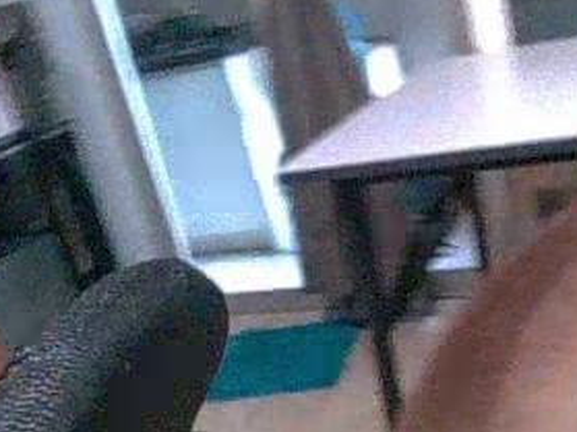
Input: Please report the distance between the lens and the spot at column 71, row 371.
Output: 7.4cm
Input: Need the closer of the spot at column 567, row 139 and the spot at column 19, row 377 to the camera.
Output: the spot at column 19, row 377
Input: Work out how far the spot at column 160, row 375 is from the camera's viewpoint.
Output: 8.4cm
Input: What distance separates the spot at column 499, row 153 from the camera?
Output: 83.7cm
